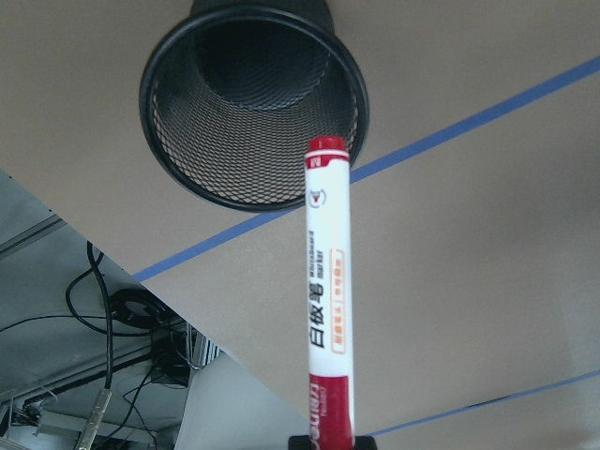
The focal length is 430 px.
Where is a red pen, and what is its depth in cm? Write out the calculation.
Position in the image: (329, 290)
Edges: (309, 293), (352, 293)
Size in pixels = 352 - 309 = 43 px
Actual size: about 1.3 cm
Depth = focal length * actual size / size in pixels = 430 * 1.3 / 43 = 13.0 cm
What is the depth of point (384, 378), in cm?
51.4
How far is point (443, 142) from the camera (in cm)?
30.5
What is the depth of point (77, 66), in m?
0.262
